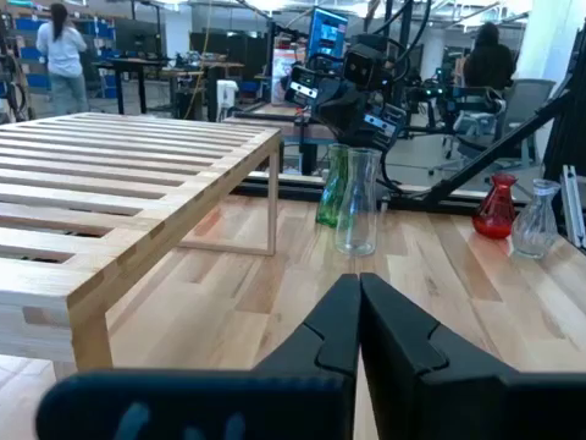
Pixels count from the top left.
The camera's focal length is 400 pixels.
Question: Tell me how far into the scene point (275, 117) sits, measured from the camera.
(A) 53.9cm
(B) 101.0cm
(C) 354.4cm
(D) 189.1cm
Answer: (D)

Question: Point (81, 146) — depth?
(A) 33.4cm
(B) 3.8cm
(C) 7.8cm
(D) 16.2cm
Answer: (A)

Question: Point (447, 259) — depth?
(A) 118.8cm
(B) 54.9cm
Answer: (B)

Question: What depth does the camera see point (569, 220) at?
(A) 43.4cm
(B) 64.0cm
Answer: (B)

Question: Distance of point (332, 64) from the lens?
(A) 90.7cm
(B) 60.7cm
Answer: (B)

Question: What is the distance between the camera and point (215, 141)?
(A) 39.2cm
(B) 19.0cm
Answer: (A)

Question: Please report the distance between the lens and point (379, 120).
(A) 25.8cm
(B) 54.4cm
Answer: (B)

